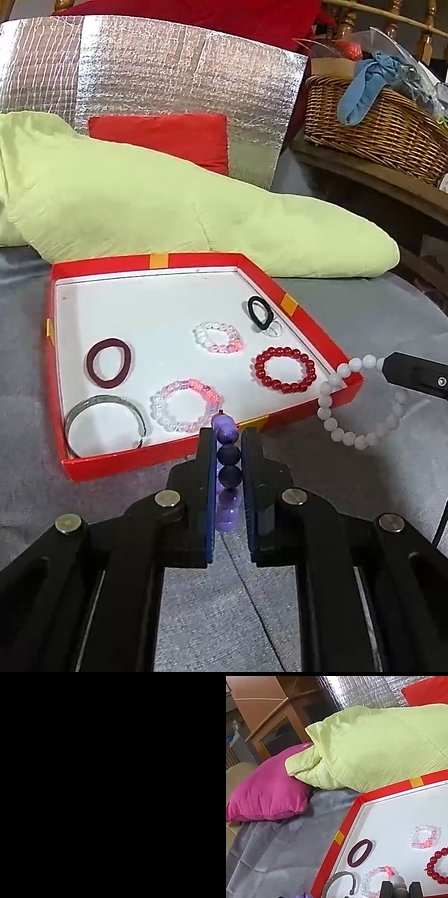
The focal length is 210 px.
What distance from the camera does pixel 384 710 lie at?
0.583 m

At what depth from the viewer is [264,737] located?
1.138 meters

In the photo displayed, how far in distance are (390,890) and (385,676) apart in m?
0.997

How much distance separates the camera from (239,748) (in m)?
4.207

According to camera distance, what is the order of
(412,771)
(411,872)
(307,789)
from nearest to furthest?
(411,872) < (412,771) < (307,789)

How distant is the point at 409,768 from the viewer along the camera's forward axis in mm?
405

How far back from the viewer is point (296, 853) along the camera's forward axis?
481 millimetres

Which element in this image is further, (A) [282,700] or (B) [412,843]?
(A) [282,700]

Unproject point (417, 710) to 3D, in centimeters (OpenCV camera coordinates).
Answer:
(16.7, -18.3, 42.2)

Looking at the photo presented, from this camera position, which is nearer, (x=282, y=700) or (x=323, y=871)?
(x=323, y=871)

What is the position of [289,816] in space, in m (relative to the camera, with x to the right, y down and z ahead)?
(-0.159, 0.088, 0.658)

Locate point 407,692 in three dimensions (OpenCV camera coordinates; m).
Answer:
(0.286, -0.452, 0.849)

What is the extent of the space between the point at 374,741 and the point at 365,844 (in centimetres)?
22.1

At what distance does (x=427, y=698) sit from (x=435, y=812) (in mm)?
678

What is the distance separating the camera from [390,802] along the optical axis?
16.32 inches

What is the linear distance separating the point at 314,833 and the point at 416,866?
32.9 cm

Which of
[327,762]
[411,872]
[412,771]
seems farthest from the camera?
[327,762]

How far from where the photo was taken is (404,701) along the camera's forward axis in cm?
89.9

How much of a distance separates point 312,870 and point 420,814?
230 mm

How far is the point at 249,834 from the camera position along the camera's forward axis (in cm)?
73.0

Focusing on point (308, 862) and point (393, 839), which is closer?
point (393, 839)

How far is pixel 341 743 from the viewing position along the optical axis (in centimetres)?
50.1

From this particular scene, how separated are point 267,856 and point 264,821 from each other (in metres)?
0.156
